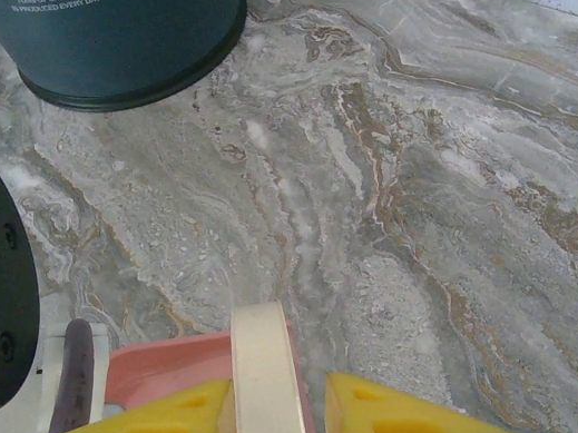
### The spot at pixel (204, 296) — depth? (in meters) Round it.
0.28 meters

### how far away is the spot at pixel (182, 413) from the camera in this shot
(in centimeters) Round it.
7 centimeters

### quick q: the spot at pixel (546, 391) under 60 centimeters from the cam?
Yes

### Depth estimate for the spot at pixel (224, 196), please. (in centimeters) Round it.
32 centimeters

